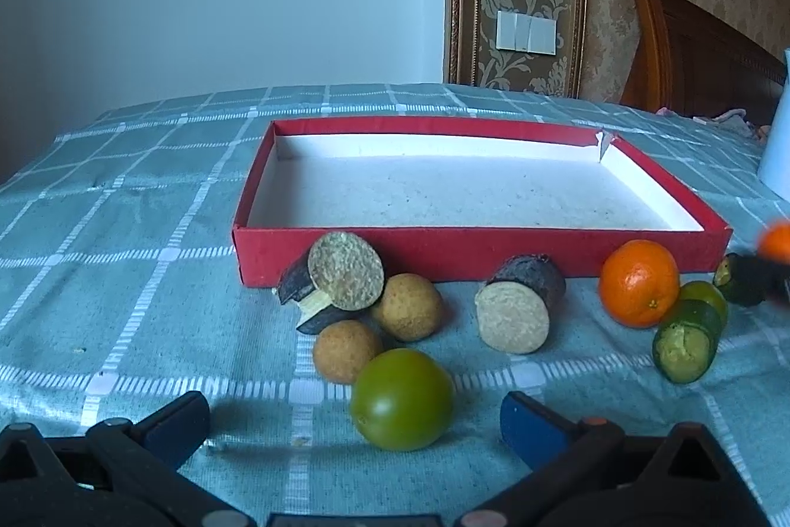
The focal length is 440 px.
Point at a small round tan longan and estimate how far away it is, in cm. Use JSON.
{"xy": [346, 346], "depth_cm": 15.9}
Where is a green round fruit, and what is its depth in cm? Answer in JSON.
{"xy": [403, 397], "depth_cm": 13.1}
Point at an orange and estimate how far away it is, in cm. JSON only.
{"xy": [640, 274], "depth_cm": 17.2}
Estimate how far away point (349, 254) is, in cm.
17.6
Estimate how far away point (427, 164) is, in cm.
34.2
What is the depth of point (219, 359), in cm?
17.9
